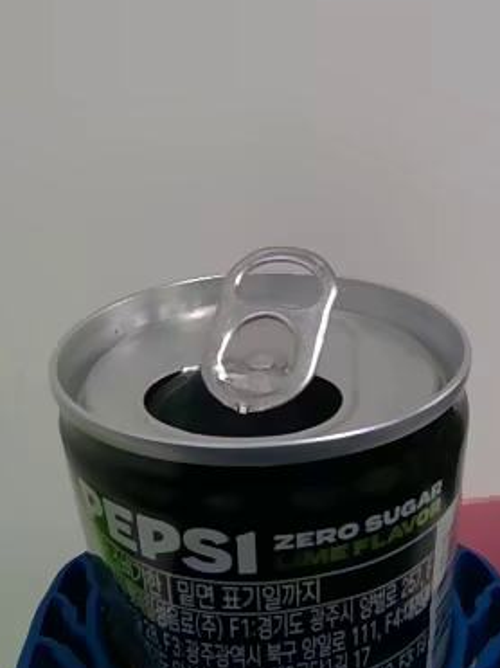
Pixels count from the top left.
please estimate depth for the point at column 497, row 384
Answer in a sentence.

The depth at the point at column 497, row 384 is 22.6 inches.

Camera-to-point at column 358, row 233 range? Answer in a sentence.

The point at column 358, row 233 is at a depth of 18.3 inches.

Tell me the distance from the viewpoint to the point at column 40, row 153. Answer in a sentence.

The picture puts the point at column 40, row 153 at a depth of 13.7 inches.

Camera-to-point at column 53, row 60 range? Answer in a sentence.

Looking through the camera, the point at column 53, row 60 is about 13.5 inches away.

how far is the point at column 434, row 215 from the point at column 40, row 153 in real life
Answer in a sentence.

The point at column 40, row 153 and the point at column 434, row 215 sit about 10.7 inches from each other.

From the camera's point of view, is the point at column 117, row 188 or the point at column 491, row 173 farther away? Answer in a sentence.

Of the two, the point at column 491, row 173 and the point at column 117, row 188, the farther is the point at column 491, row 173.

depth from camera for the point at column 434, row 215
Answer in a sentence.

The camera sees the point at column 434, row 215 at a depth of 19.4 inches.

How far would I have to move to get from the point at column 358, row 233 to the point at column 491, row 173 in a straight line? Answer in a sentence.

The distance from the point at column 358, row 233 to the point at column 491, row 173 is 5.0 inches.

